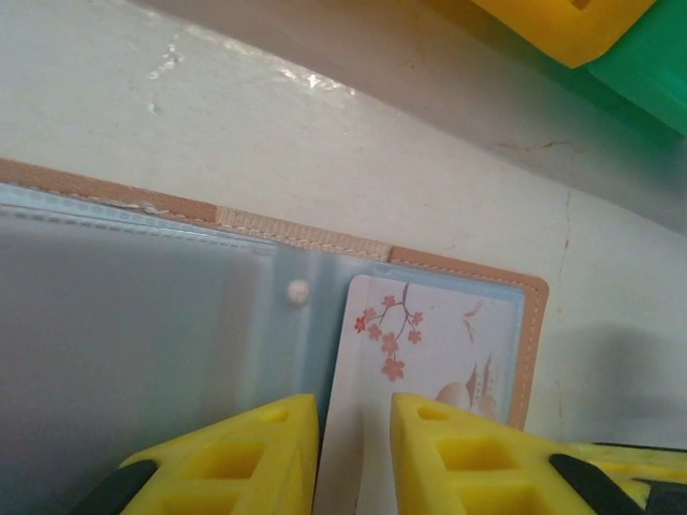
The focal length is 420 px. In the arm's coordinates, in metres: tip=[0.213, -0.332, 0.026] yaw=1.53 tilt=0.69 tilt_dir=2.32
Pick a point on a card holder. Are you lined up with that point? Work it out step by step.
Card holder: pixel (462, 266)
Spot straight below the gripper: (338, 406)
Gap right in the image ≈ 0.043 m
Gap up in the image ≈ 0.033 m
Image right, in the arm's axes = (cos(yaw), sin(yaw)) = (cos(1.53), sin(1.53)) = (0.041, 0.999)
Image up, in the arm's axes = (-sin(yaw), cos(yaw)) = (-0.999, 0.041)
Move = gap right * image right + gap up * image up = 0.043 * (0.041, 0.999) + 0.033 * (-0.999, 0.041) = (-0.031, 0.044) m
New position = tip + move = (0.213, -0.332) + (-0.031, 0.044) = (0.182, -0.288) m
Length of the move = sqrt((-0.031)^2 + 0.044^2) = 0.054 m
Lined up (within 0.02 m)? 0.054 >= 0.02, so no
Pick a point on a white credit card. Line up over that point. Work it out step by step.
White credit card: pixel (429, 333)
Spot straight below the gripper: (338, 406)
Gap right in the image ≈ 0.028 m
Gap up in the image ≈ 0.015 m
Image right, in the arm's axes = (cos(yaw), sin(yaw)) = (cos(1.53), sin(1.53)) = (0.041, 0.999)
Image up, in the arm's axes = (-sin(yaw), cos(yaw)) = (-0.999, 0.041)
Move = gap right * image right + gap up * image up = 0.028 * (0.041, 0.999) + 0.015 * (-0.999, 0.041) = (-0.014, 0.029) m
New position = tip + move = (0.213, -0.332) + (-0.014, 0.029) = (0.199, -0.303) m
Length of the move = sqrt((-0.014)^2 + 0.029^2) = 0.032 m
Lined up before the move (within 0.02 m)? 0.032 >= 0.02, so no
